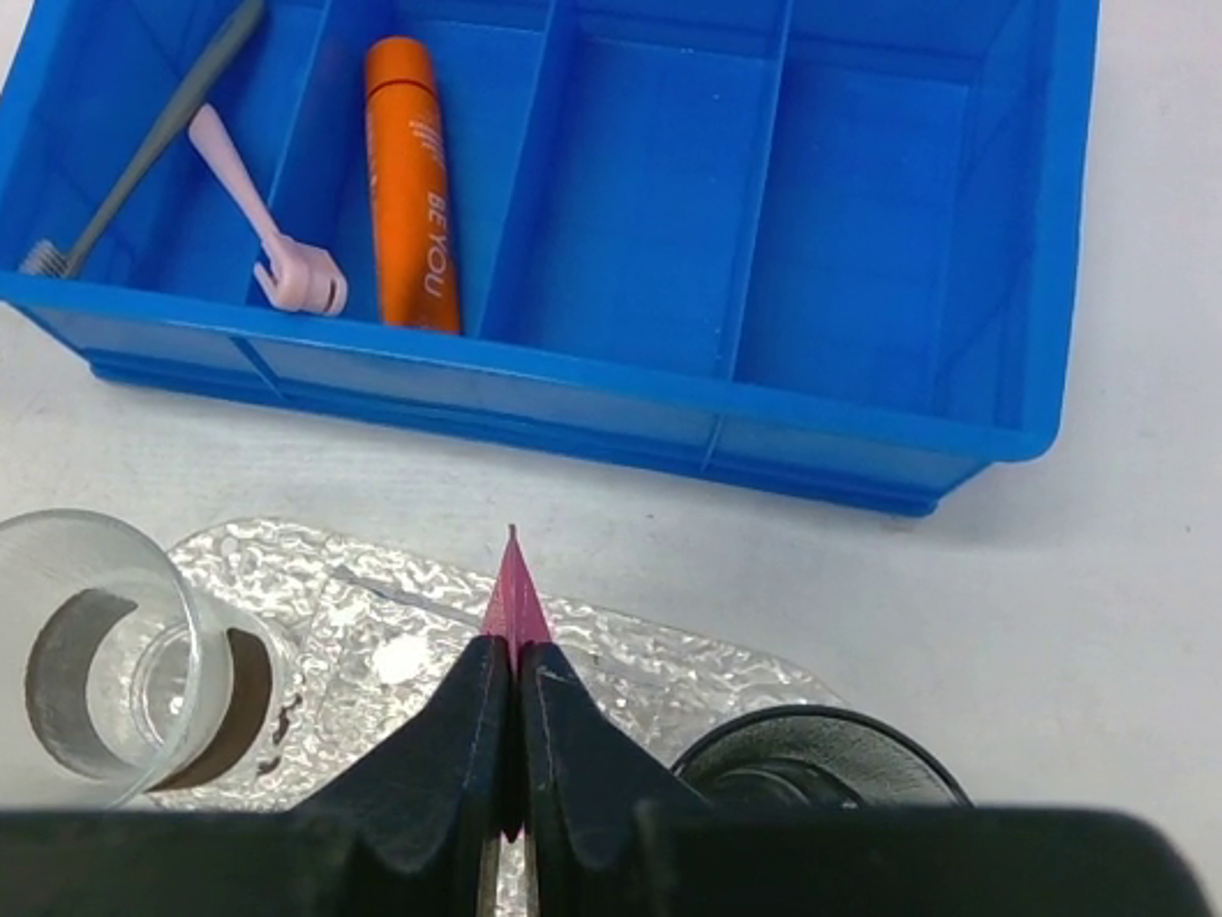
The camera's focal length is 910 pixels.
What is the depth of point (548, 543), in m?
0.34
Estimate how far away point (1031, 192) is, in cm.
27.7
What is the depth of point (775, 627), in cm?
33.1
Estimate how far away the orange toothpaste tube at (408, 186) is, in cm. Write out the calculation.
Physical size ≈ 2.9 cm
Edge pixels: (371, 190), (447, 183)
Size in pixels = √((447 − 371)² + (190 − 183)²) = 76 px
Distance from the camera = focal length × physical size ÷ size in pixels = 910 × 2.9 ÷ 76 = 34.7 cm
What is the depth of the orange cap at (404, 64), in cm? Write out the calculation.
Physical size ≈ 2.6 cm
Edge pixels: (365, 68), (431, 63)
Size in pixels = √((431 − 365)² + (68 − 63)²) = 66 px
Distance from the camera = focal length × physical size ÷ size in pixels = 910 × 2.6 ÷ 66 = 35.8 cm
